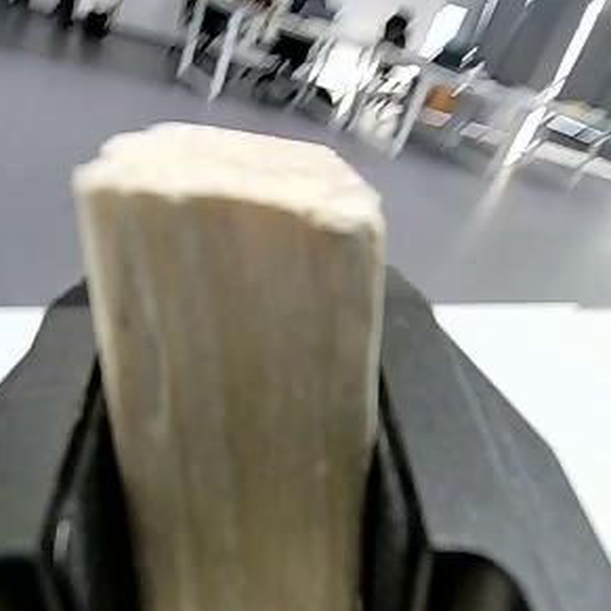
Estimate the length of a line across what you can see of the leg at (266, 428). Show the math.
Real span ≈ 2.6 cm
Edges: (112, 428), (376, 428)
Span in pixels = 376 - 112 = 264 px
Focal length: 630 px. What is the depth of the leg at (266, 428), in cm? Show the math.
Distance = focal length · real span / span in pixels = 630 · 2.6 / 264 = 6.2 cm
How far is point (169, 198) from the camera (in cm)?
5.5
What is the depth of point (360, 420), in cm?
6.1
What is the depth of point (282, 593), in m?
0.067
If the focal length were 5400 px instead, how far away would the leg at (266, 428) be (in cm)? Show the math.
Distance = focal length · real span / span in pixels = 5400 · 2.6 / 264 = 53.2 cm
